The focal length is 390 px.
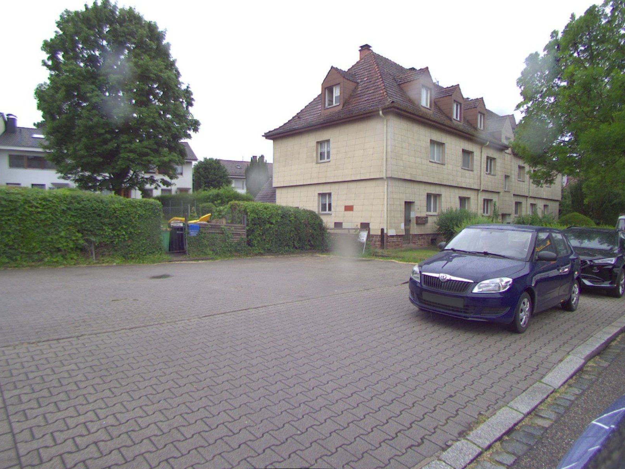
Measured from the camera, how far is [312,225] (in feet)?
58.9

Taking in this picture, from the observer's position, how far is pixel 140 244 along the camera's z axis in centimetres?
1219

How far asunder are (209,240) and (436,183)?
41.0ft

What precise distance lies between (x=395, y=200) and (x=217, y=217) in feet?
26.4

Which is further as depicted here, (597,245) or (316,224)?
(316,224)

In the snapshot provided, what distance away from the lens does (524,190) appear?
30.0 metres

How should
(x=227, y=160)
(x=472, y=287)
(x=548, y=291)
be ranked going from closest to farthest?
(x=472, y=287) → (x=548, y=291) → (x=227, y=160)

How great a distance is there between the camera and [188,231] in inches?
528

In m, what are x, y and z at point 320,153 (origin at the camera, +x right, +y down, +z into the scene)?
(0.42, -4.14, 20.70)

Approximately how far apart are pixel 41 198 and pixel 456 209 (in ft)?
64.5

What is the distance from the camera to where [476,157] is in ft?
77.7

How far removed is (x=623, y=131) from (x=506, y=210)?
1648 centimetres

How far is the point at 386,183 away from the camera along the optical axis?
1763 cm

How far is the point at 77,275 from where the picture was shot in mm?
8947

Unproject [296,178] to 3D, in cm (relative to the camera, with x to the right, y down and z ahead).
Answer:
(-91, -305, 2165)

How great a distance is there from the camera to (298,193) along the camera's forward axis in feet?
71.6

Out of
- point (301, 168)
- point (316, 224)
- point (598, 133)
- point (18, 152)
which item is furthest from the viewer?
point (18, 152)

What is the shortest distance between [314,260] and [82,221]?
765 centimetres

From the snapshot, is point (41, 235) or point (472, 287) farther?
point (41, 235)

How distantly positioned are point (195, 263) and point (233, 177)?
149ft

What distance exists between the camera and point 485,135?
23411 mm

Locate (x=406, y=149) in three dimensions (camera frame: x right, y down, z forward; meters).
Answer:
(4.32, -3.78, 18.17)

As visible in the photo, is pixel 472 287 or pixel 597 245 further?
pixel 597 245
